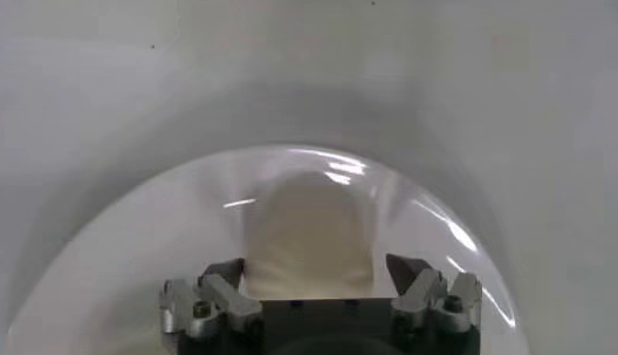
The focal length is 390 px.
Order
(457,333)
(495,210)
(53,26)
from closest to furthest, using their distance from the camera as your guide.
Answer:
1. (457,333)
2. (53,26)
3. (495,210)

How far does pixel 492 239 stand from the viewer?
0.28 meters

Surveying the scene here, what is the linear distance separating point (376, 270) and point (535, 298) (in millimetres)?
129

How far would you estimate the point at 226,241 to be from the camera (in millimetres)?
239

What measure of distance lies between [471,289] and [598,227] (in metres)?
0.20

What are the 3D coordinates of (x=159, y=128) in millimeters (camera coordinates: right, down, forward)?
(-96, -32, 247)

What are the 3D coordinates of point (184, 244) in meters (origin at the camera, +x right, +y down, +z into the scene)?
(-0.076, 0.040, 0.232)

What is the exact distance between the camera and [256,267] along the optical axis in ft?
0.81

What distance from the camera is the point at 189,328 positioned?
14.4 cm

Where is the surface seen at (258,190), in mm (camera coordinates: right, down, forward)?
(-31, 8, 237)

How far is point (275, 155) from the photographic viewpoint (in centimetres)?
23.3

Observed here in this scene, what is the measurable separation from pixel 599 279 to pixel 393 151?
19.0 centimetres

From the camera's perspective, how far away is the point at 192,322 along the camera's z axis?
14.2cm

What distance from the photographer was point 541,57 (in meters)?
0.30

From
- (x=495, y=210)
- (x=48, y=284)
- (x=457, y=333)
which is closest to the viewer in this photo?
(x=457, y=333)

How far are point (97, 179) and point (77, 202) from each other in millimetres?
18

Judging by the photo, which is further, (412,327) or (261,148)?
(261,148)

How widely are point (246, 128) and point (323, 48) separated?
7.8cm

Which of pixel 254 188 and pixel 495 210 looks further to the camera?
pixel 495 210

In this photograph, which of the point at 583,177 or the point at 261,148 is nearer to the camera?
the point at 261,148

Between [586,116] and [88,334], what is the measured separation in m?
0.38

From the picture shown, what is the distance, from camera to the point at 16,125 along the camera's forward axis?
23.3 cm

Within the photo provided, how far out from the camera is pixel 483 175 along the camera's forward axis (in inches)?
11.10
